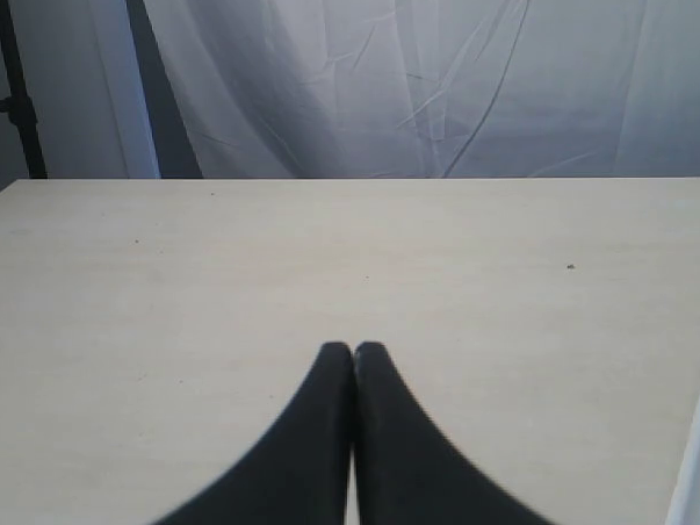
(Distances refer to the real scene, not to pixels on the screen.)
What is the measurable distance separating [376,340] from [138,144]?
0.75m

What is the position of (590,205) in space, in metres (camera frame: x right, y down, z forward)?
(0.252, -0.061, 0.600)

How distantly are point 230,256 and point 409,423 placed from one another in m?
0.46

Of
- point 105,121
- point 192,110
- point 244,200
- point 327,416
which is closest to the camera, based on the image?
point 327,416

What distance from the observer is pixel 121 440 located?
35.2 centimetres

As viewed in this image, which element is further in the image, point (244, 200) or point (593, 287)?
point (244, 200)

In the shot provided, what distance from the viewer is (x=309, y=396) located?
92 millimetres

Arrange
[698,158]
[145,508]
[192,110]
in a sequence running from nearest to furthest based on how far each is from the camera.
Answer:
[145,508], [698,158], [192,110]

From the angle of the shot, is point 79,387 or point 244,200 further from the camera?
point 244,200

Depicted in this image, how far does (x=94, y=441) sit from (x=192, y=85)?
2.019 feet

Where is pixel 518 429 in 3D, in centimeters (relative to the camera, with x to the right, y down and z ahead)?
(10.2, 10.0, 35.4)

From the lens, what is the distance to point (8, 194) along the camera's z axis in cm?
65.3

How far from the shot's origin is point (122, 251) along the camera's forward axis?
53.9cm

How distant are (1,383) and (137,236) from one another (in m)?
0.20

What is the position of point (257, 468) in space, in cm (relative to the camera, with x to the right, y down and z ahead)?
(-1.2, 2.6, 7.3)

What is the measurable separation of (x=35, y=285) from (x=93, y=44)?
581 mm

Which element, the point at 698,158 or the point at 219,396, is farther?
the point at 698,158

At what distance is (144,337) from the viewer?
43.2 cm

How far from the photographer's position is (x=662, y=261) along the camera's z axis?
50.4cm

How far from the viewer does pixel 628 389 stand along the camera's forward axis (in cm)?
38.0

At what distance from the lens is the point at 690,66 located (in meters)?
0.68

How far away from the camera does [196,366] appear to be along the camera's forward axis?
0.40 metres

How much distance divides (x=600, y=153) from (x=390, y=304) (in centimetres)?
44.5
